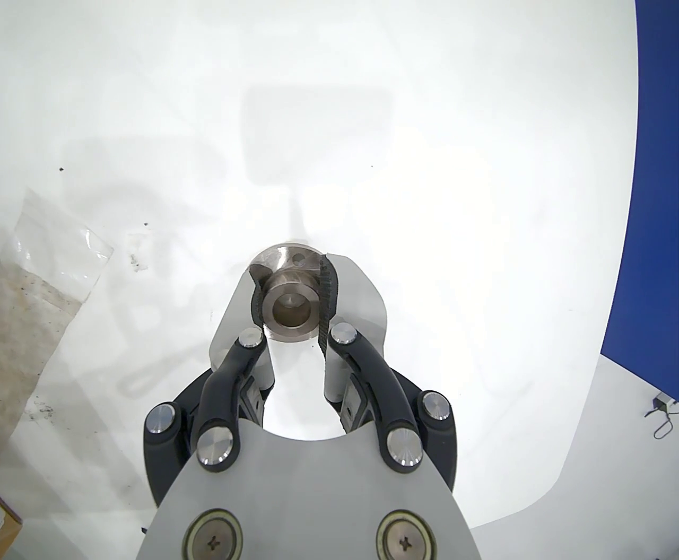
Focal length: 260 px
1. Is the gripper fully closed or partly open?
Partly open, around a part
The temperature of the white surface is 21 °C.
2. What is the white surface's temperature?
The white surface is at 21 °C.
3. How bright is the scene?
Bright, with some glare
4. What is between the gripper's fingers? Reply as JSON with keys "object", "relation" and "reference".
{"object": "round metal part", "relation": "between", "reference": "gripper fingers"}
5. Pixel (374, 138) and pixel (140, 501): which of them is farther from the lens?
pixel (140, 501)
